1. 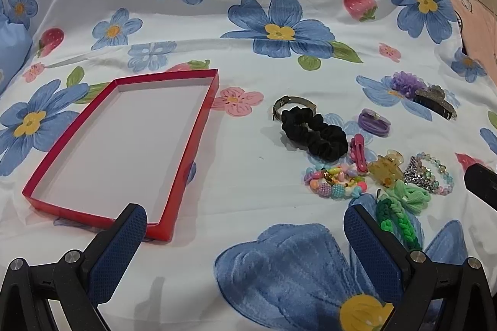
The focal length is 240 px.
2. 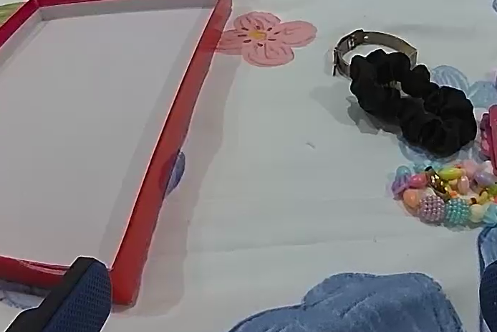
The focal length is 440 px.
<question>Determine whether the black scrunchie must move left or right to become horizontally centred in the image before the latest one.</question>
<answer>left</answer>
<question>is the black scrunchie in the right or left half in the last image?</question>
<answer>right</answer>
